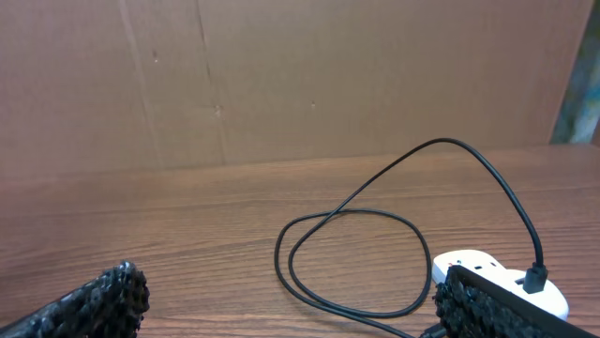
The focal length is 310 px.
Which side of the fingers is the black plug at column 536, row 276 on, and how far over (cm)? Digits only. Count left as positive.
-18.3

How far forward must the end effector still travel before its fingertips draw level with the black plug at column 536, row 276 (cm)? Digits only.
10.5

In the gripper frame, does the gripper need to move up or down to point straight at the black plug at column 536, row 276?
down

